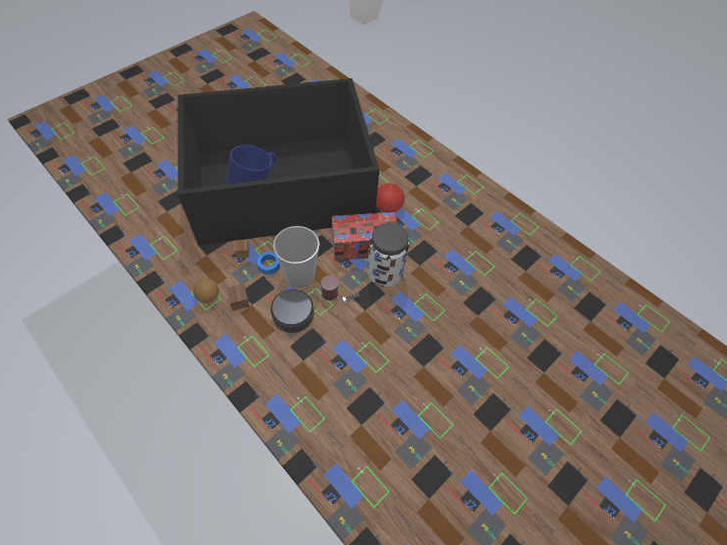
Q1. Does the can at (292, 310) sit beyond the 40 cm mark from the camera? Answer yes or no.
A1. Yes

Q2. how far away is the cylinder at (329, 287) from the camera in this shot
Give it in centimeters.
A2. 99.1 cm

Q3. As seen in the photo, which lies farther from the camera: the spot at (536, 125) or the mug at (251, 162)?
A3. The spot at (536, 125)

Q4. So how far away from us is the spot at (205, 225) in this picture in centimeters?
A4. 103.0 cm

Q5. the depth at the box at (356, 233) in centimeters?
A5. 103.6 cm

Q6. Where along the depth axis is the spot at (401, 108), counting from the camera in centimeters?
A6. 254.5 cm

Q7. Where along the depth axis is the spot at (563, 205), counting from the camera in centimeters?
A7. 223.6 cm

